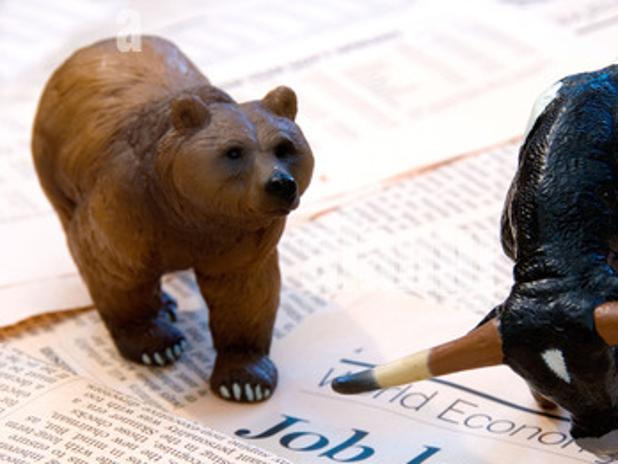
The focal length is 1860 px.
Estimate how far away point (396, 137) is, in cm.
42.9
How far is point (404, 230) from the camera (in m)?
0.396
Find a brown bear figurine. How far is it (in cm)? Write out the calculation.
Pixel: (174, 201)
Edges: (103, 41), (260, 397)
Size in the image = sqrt((260 - 103)**2 + (397 - 41)**2) = 389 px
Physical size ~ 6.8 cm
Depth = focal length * physical size / size in the image = 1860 * 6.8 / 389 = 32.5 cm
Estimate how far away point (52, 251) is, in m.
0.390
